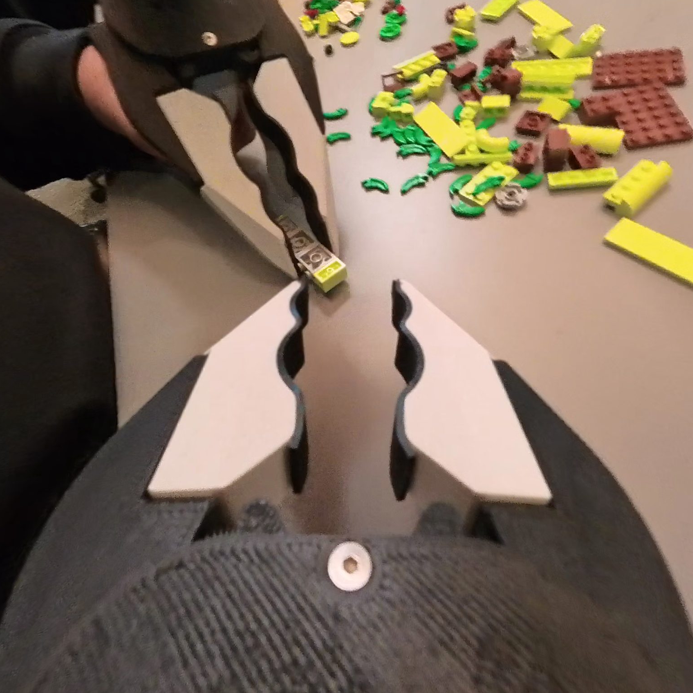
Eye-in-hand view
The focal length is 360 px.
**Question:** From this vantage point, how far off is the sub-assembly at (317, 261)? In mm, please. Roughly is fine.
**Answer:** 191

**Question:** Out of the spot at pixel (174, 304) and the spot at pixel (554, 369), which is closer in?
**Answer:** spot at pixel (554, 369)

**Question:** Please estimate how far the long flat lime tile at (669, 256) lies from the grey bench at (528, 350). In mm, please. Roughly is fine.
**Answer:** 79

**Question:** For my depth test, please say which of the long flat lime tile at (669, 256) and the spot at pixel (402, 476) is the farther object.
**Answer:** long flat lime tile at (669, 256)

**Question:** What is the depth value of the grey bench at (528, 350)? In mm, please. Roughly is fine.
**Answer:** 163

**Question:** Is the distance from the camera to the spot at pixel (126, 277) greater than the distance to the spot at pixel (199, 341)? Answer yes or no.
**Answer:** Yes

